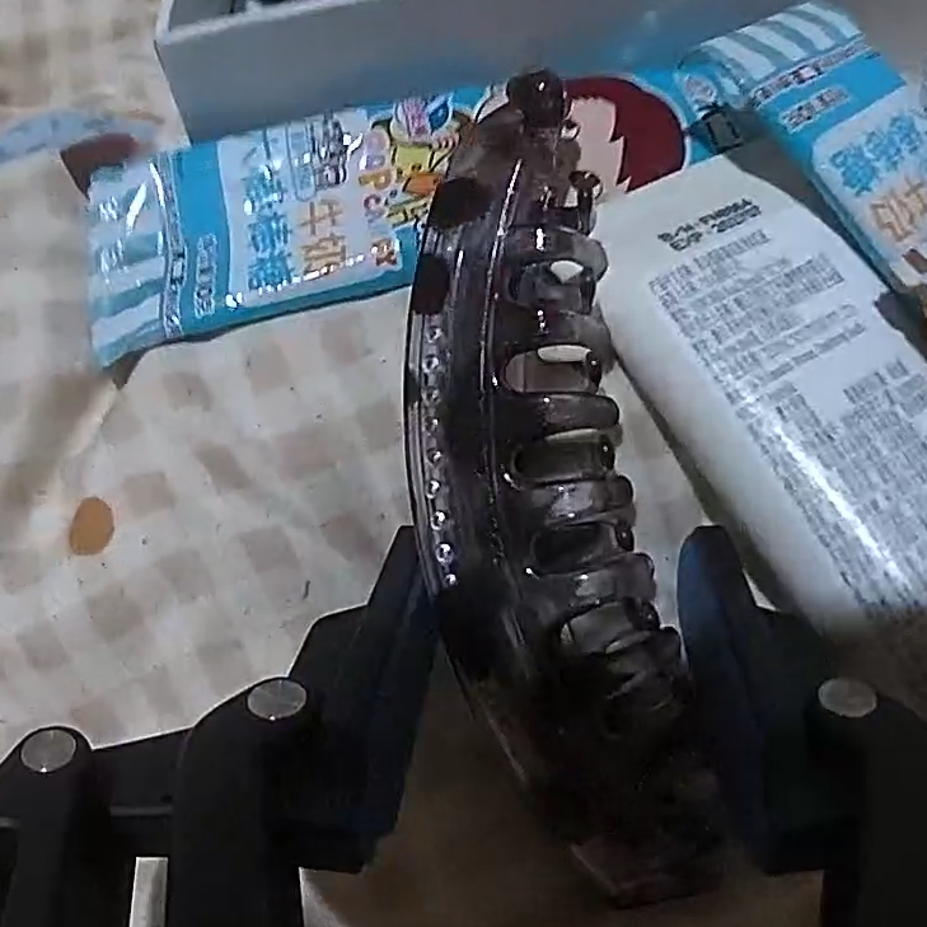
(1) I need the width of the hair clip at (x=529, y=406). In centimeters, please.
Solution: approx. 3.0 cm
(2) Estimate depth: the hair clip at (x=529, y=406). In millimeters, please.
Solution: approx. 104 mm
